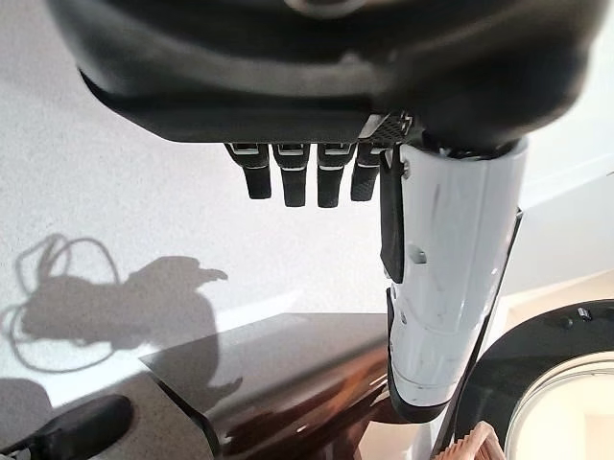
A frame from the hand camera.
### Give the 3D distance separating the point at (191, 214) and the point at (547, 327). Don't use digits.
twenty-three inches

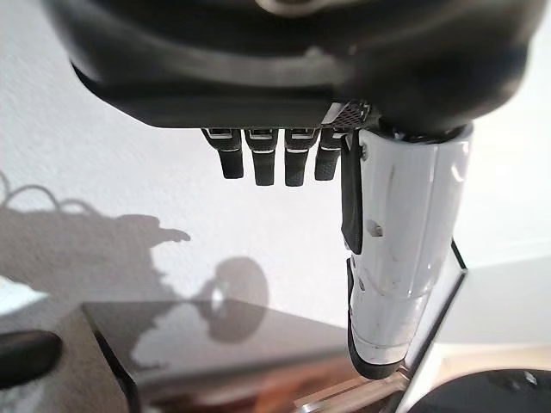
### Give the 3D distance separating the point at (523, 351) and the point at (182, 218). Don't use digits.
forty-one inches

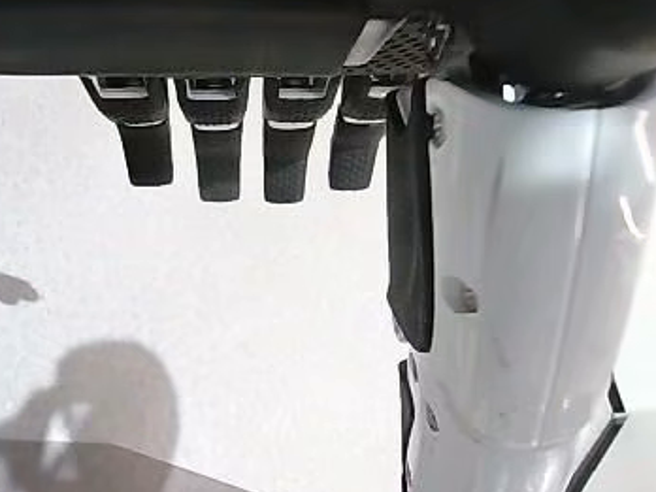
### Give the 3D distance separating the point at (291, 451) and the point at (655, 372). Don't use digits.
forty-one inches

